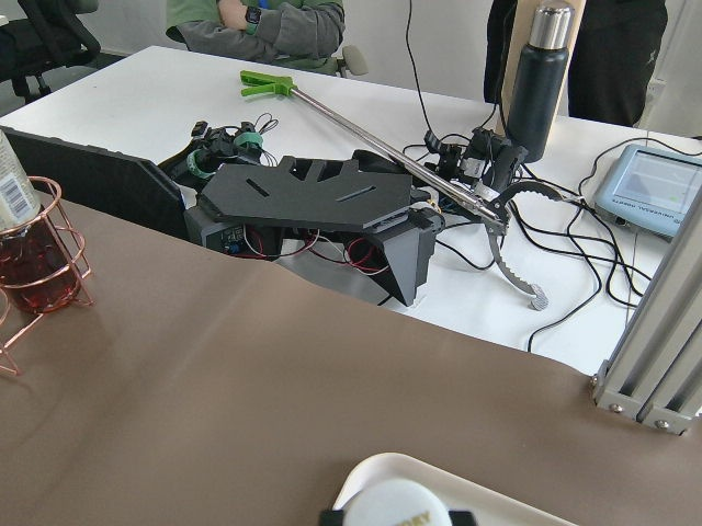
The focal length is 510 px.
Camera-to-pixel x=388, y=190 range?
=> Along the camera's viewing axis, pixel x=388, y=190 is 23.4 in out.
Depth to pixel x=516, y=34, please.
=> The range from the camera to pixel x=516, y=34 is 32.1 in.
Straight-line distance, pixel x=516, y=34 to pixel x=429, y=329?
=> distance from pixel x=516, y=34 to pixel x=429, y=329 is roughly 23.1 in
